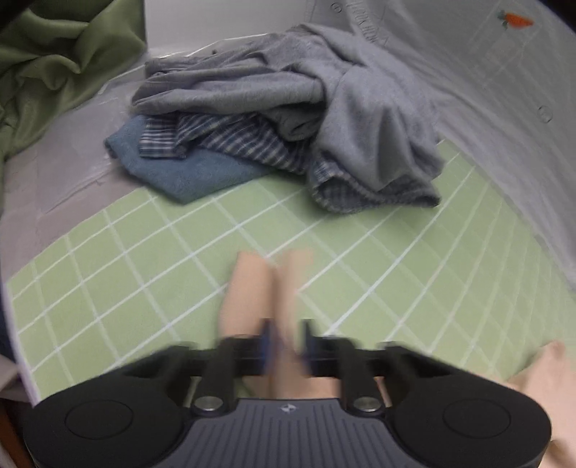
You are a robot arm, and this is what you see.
> Depth check: is the surface at <228, 364> in front of the surface at <367, 342> from the camera's point of view? Reply YES or NO.
YES
> Give the depth of the surface at <330, 109> relative to the camera. Answer in inches.
7.5
> So how much further back is the surface at <115, 94> than the surface at <369, 273>, then? Answer in inches.
1.3
> What's the z-distance of the surface at <393, 437> from the camera? Answer in inches.
1.9
> Depth reading at the surface at <143, 281>? Answer in inches.
7.3
> Length of the straight line joining the surface at <369, 273> and the surface at <115, 94>? Answer in inches.
15.3
